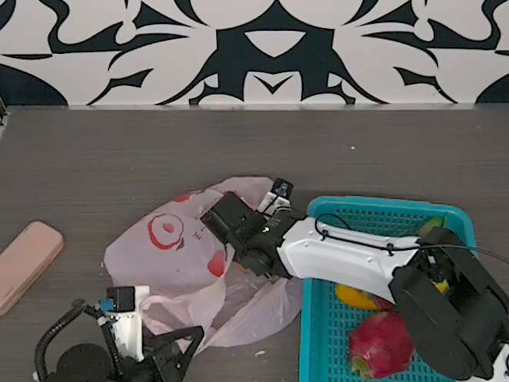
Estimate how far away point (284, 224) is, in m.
0.75
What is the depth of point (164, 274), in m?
0.88
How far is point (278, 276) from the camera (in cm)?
74.7
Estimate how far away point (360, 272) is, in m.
0.62
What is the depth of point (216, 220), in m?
0.80
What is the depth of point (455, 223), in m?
0.94
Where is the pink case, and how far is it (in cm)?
(37, 246), 99.1 cm
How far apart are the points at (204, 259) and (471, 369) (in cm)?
44.3
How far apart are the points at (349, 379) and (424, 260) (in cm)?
34.4
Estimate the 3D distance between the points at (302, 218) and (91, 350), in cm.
29.0
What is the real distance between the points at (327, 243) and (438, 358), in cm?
17.0
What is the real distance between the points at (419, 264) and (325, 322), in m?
0.37
